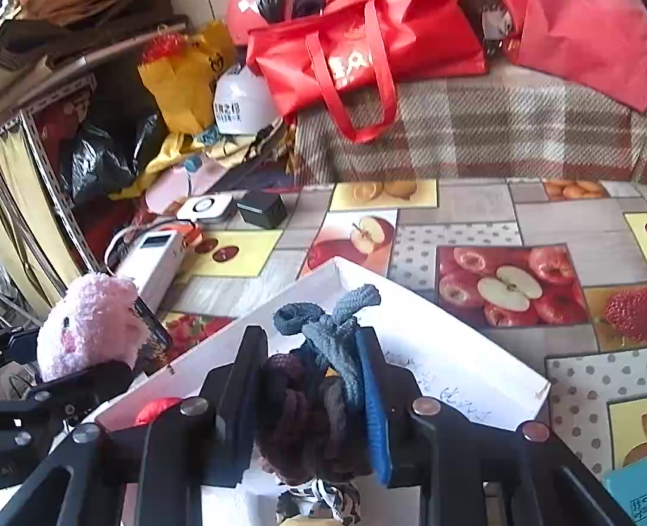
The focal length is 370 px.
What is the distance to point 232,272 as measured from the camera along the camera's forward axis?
47.3cm

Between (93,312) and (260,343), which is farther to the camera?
(93,312)

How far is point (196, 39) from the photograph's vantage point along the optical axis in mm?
748

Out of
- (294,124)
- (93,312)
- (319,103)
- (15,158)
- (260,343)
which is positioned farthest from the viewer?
(15,158)

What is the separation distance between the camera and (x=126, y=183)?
881 millimetres

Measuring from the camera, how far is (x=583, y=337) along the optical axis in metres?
0.27

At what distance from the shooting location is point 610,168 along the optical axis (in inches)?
17.66

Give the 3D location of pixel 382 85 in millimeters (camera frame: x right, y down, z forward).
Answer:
(91, -264, 503)

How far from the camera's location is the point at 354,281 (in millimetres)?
379

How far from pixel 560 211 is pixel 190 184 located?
73.7 centimetres

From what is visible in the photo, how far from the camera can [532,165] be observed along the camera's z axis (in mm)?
546

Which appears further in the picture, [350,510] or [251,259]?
[251,259]

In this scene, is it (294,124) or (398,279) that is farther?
(294,124)

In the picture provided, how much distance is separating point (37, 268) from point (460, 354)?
153.0 centimetres

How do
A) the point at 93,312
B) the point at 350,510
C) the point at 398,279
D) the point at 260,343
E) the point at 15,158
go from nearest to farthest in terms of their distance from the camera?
the point at 260,343
the point at 93,312
the point at 350,510
the point at 398,279
the point at 15,158

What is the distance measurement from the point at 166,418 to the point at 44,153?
3.600 ft

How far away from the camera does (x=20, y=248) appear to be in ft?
3.69

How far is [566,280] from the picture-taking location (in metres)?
0.33

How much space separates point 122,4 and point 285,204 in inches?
29.64

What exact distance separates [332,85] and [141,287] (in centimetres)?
41.9

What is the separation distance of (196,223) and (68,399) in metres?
0.48

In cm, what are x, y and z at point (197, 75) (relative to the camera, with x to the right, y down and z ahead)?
(-29.2, -43.5, 74.4)

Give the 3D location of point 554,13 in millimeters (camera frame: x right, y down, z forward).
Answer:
(345, -356, 368)
